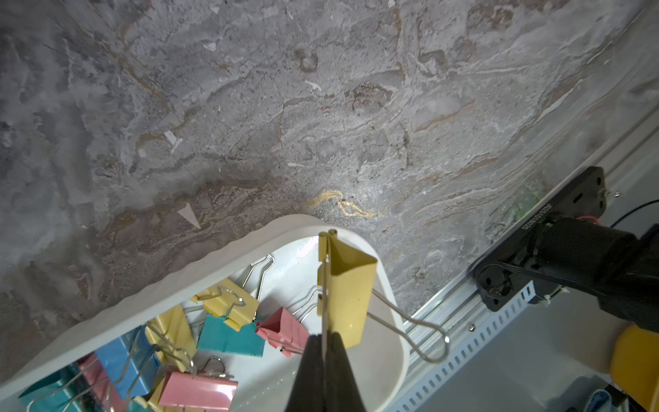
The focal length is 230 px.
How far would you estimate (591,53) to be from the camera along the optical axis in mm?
237

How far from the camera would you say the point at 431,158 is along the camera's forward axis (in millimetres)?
213

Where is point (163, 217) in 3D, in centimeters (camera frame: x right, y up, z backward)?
(-11.1, -0.4, -16.0)

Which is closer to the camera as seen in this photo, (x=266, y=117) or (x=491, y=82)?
(x=266, y=117)

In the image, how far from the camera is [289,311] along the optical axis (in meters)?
0.207

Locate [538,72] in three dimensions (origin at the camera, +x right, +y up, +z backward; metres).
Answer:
(0.208, 0.126, -0.223)

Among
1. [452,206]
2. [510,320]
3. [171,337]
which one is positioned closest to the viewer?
[171,337]

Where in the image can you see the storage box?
(214, 256)

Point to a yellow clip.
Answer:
[347,285]

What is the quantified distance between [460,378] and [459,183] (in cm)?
25.7

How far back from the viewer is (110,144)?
0.141m

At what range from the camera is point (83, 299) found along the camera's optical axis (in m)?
0.159

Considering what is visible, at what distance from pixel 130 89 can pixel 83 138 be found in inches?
1.53

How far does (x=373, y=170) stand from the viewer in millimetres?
198

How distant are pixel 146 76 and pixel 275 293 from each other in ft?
0.548

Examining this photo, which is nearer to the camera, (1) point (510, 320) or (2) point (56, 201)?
(2) point (56, 201)

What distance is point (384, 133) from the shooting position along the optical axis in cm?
19.2

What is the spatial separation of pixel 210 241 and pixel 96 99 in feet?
0.337

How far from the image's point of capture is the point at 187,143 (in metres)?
0.153
